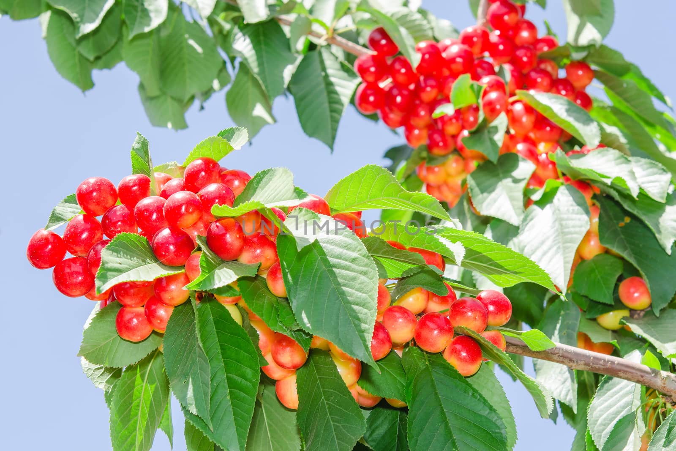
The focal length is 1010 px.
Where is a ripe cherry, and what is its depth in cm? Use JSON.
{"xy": [226, 239], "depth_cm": 51.6}
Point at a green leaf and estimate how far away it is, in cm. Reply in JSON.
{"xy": [330, 283], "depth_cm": 49.4}
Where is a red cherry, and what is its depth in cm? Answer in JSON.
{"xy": [172, 246], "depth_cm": 51.9}
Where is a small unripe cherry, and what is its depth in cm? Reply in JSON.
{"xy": [464, 355], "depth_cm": 54.5}
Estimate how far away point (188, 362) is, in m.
0.511
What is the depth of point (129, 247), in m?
0.512
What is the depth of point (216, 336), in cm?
51.5
